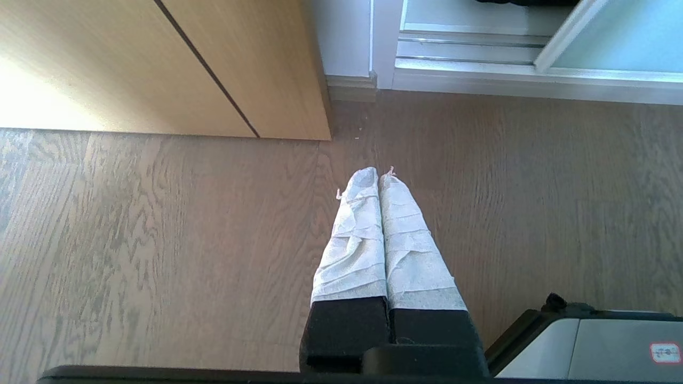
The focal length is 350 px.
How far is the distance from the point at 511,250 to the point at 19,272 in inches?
39.70

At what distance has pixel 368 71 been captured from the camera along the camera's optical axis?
694mm

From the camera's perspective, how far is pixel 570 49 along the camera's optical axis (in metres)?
0.626

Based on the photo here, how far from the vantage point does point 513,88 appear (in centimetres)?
73.5

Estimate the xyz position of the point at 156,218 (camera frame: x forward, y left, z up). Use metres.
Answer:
(0.731, 0.392, -0.045)

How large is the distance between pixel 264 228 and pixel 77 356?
440mm

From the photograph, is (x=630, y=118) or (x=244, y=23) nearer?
(x=244, y=23)

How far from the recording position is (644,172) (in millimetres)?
708

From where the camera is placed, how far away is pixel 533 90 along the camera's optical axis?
2.415 feet

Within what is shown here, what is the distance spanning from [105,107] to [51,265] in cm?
36.3

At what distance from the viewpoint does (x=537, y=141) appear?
0.732 meters

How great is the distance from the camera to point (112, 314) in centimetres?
69.4

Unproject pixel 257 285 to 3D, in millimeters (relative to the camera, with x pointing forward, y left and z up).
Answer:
(693, 168, -176)

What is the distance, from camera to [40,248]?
2.395ft

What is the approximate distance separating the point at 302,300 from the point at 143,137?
1.655ft

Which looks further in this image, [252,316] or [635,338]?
[252,316]

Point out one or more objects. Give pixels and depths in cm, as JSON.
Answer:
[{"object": "wood panel", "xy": [160, 63], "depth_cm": 48.7}]
